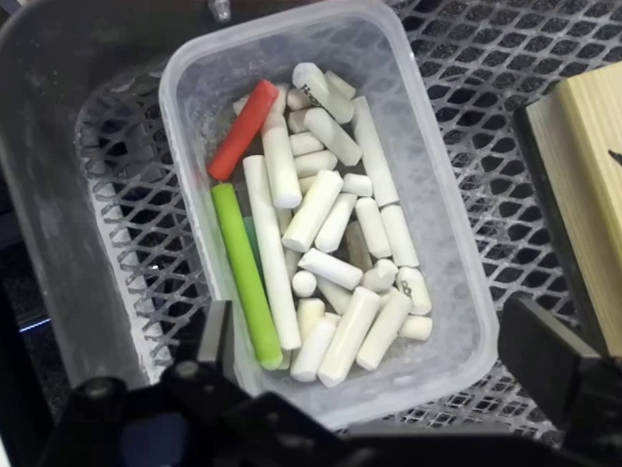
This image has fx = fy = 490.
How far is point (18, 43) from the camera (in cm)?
15.9
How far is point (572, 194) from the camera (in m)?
0.196
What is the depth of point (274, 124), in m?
0.201
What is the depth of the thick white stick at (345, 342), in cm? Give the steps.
Real size ≈ 4.1 cm
Edges: (326, 384), (370, 290)
Size in pixels = √((370 − 326)² + (384 − 290)²) = 104 px
Depth = focal length × real size ÷ size in pixels = 490 × 4.1 ÷ 104 = 19.3 cm
